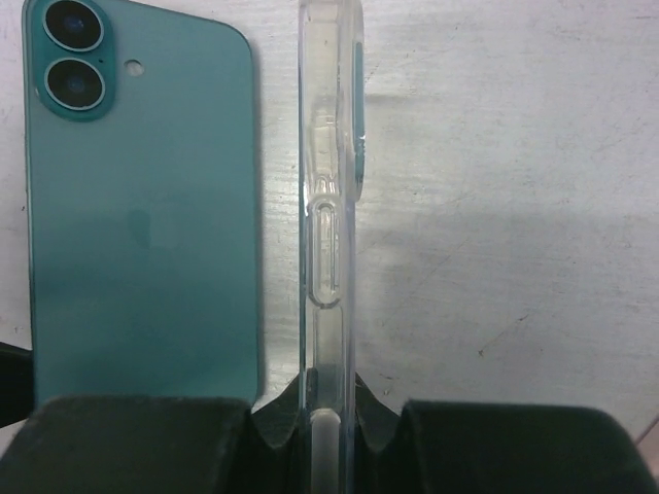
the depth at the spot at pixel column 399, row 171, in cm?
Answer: 13.7 cm
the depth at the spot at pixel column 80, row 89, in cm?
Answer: 11.8 cm
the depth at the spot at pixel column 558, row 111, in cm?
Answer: 12.5 cm
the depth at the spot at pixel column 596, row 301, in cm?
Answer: 12.4 cm
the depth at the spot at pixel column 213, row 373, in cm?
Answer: 13.7 cm
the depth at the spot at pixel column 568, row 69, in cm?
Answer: 12.4 cm
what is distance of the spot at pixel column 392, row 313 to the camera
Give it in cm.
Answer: 13.8 cm
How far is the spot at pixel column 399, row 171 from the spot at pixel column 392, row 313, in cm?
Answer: 4.8 cm
